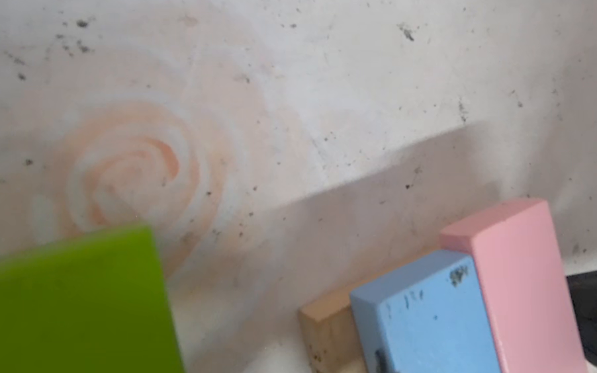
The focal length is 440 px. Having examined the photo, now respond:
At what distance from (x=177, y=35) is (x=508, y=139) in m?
0.11

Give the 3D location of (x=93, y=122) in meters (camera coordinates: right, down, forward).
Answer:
(-0.043, -0.014, 0.108)

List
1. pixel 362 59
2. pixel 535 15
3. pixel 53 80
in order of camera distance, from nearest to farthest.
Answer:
1. pixel 53 80
2. pixel 362 59
3. pixel 535 15

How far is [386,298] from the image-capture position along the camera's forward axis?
0.320 feet

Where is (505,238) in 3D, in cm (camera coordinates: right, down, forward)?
(5.4, 1.3, 10.8)

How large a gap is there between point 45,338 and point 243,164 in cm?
5.3

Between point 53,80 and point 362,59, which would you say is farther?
point 362,59

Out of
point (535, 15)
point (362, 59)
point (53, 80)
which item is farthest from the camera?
point (535, 15)

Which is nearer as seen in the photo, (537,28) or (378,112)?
(378,112)

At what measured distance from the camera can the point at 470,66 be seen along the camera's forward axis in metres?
0.14

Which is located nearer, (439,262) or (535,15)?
(439,262)

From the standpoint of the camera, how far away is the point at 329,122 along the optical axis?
124mm

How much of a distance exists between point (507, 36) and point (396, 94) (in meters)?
0.05

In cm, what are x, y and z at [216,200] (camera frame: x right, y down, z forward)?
(-1.9, 0.3, 11.6)

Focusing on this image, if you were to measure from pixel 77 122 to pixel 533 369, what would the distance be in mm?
122

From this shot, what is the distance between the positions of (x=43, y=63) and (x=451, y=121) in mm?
107

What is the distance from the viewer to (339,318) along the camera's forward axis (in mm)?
109

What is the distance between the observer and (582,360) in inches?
4.56

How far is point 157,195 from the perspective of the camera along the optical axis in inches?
4.40

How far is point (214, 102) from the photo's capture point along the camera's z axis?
0.12 metres

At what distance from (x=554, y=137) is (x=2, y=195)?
0.16 metres

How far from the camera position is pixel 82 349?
0.262 feet

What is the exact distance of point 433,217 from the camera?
13.5 centimetres
